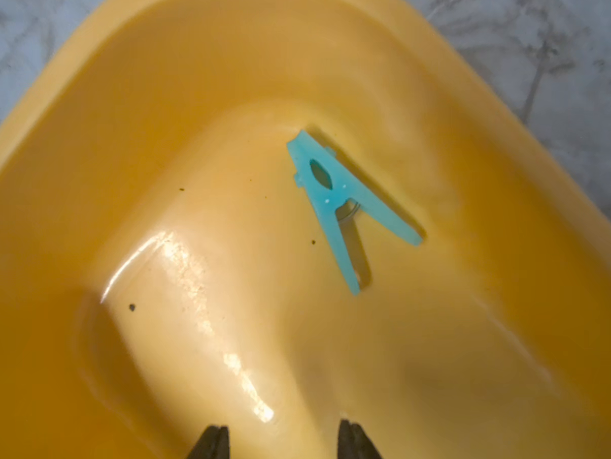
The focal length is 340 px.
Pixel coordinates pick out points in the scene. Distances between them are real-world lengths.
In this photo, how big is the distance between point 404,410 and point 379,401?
10mm

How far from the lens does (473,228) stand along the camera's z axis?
0.371ft

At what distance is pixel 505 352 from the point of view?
134mm

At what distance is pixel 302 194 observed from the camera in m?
0.129

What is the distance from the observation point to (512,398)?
13.5cm

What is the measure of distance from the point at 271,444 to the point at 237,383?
1.12 inches

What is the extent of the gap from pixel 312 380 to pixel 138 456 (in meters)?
0.076

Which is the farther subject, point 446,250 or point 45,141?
point 446,250

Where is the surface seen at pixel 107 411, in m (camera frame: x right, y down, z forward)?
(-0.081, 0.069, 0.131)

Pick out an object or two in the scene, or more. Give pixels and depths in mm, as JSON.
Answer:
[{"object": "yellow box", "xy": [15, 198], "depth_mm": 76}]

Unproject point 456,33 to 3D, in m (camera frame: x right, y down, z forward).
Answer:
(0.053, -0.065, 0.129)

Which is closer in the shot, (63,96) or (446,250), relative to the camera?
(63,96)

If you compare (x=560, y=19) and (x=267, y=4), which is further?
(x=560, y=19)

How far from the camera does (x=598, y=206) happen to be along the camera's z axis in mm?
134

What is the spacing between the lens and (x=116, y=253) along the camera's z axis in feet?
0.427

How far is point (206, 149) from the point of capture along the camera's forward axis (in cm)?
12.7

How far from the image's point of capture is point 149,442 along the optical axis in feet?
0.443
